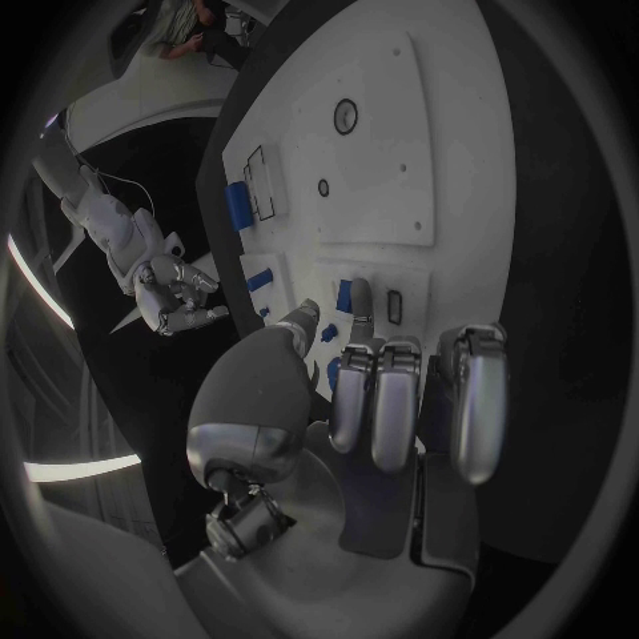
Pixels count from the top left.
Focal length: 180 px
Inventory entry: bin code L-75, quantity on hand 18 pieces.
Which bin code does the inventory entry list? L-75
please estimate depth for the spot at pixel (313,264) 19.1 cm
Is the spot at pixel (261,205) or is the small blue peg at pixel (344,294) the farther one from the camera? the spot at pixel (261,205)
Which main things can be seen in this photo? robot hands, white boards, blue pieces, part of a person
Compare the depth of the spot at pixel (288,249) and the spot at pixel (369,137). Which is farther? the spot at pixel (288,249)
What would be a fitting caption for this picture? A robot hand reaches over a white table holding pale boards and small blue pieces.
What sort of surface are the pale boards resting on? a white tabletop with a dark edge
Is the spot at pixel (442,262) less than 20 cm from the camera? yes
